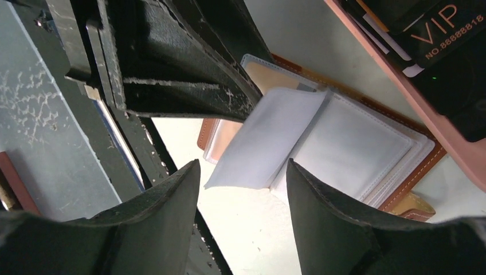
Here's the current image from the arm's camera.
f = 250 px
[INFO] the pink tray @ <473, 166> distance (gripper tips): 11 centimetres
